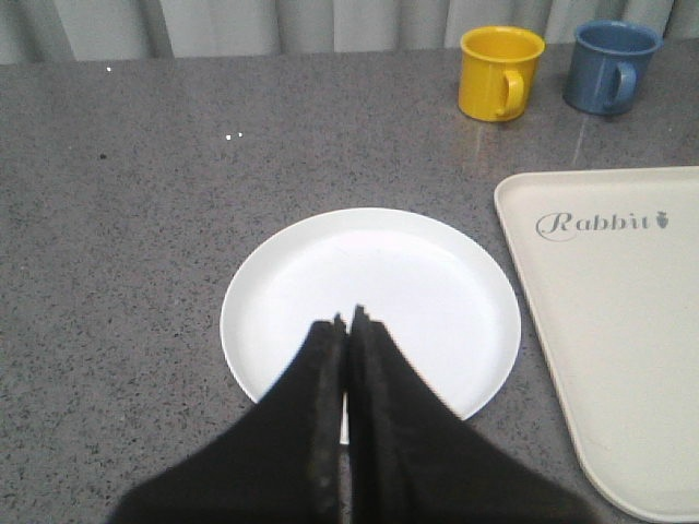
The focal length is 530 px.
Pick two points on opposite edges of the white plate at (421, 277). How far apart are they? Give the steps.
True span: about 18.7 cm
Edge pixels: (225, 297), (519, 321)
Span in pixels = sqrt((519 - 225)^2 + (321 - 297)^2) = 295 px
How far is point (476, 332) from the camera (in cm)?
34.4
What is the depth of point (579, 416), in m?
0.297
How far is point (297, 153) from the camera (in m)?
0.502
